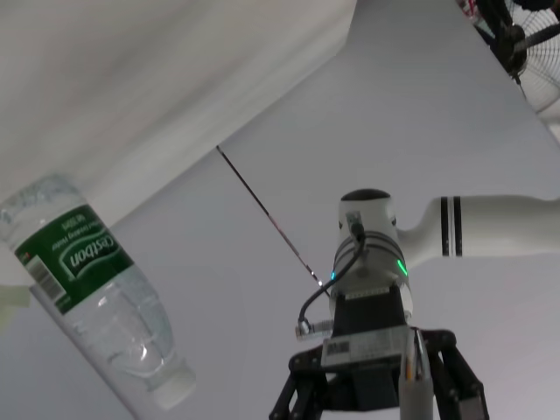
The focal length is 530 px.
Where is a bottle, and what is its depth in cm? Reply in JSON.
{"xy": [80, 269], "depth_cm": 35.1}
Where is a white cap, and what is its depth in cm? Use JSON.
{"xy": [179, 385], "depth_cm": 37.1}
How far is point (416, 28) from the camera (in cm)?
75.2
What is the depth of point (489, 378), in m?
0.82
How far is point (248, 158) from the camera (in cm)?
80.1
